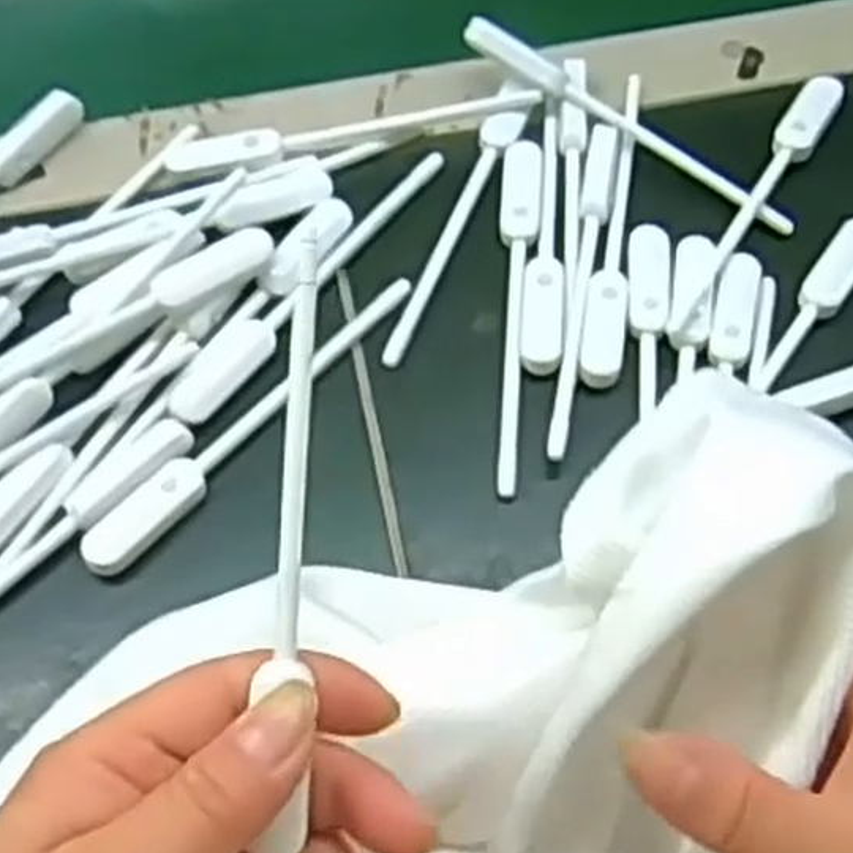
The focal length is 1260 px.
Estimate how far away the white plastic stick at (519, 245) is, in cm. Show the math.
Edges: (523, 138), (501, 500)
Physical size ~ 12.6 cm
Size in the image = sqrt((523 - 501)**2 + (500 - 138)**2) = 363 px
Distance from the camera = focal length * physical size / size in the image = 1260 * 12.6 / 363 = 43.7 cm
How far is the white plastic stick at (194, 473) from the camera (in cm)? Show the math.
Edges: (88, 567), (408, 285)
Physical size ~ 14.0 cm
Size in the image = sqrt((408 - 88)**2 + (567 - 285)**2) = 427 px
Distance from the camera = focal length * physical size / size in the image = 1260 * 14.0 / 427 = 41.3 cm
